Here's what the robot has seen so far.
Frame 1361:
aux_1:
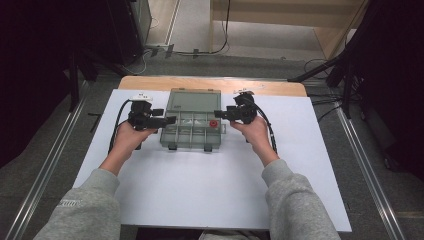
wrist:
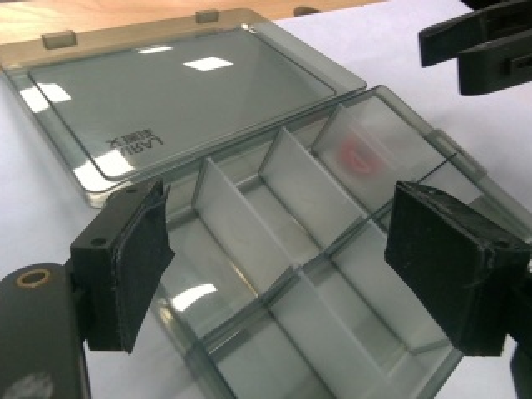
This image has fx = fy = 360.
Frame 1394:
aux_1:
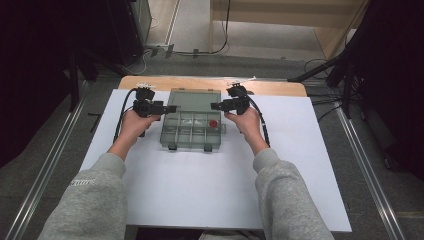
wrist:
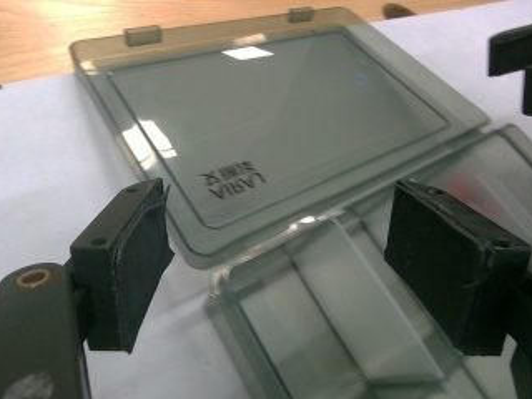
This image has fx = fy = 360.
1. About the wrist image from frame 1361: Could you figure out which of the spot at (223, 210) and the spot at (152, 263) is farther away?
The spot at (223, 210)
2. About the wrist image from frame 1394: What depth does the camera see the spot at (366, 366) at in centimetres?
About 14.9cm
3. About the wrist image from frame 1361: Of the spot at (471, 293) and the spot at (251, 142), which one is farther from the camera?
The spot at (251, 142)
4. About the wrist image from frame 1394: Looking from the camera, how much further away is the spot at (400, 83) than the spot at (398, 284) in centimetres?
About 7.6cm
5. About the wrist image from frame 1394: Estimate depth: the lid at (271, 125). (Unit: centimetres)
About 20.6cm
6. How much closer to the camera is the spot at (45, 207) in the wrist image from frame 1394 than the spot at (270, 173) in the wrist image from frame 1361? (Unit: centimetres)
7.1cm
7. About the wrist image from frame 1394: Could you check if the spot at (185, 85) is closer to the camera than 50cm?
Yes
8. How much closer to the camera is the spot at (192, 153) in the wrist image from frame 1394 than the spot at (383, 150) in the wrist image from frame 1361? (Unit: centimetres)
3.0cm
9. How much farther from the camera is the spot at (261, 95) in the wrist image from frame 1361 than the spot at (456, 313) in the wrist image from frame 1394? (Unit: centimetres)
18.4cm
